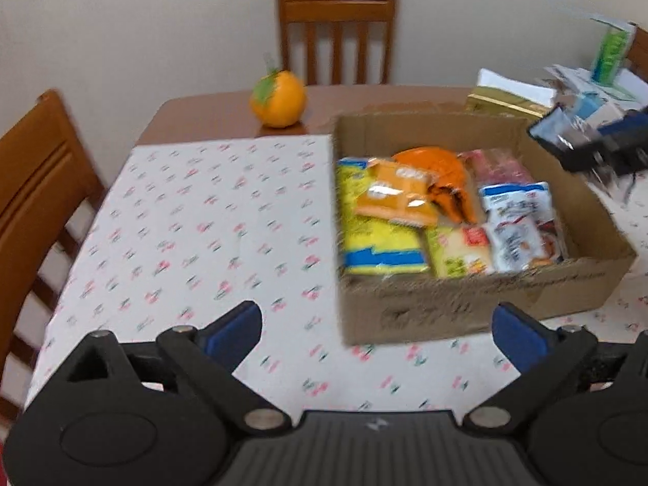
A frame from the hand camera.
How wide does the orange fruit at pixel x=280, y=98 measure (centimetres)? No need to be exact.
8 cm, roughly.
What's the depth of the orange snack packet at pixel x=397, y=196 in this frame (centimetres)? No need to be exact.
Estimated at 34 cm.
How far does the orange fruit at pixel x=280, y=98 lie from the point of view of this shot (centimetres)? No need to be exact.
It's 49 cm away.
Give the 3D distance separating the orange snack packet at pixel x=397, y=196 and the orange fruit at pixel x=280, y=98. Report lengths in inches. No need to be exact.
Close to 10 in.
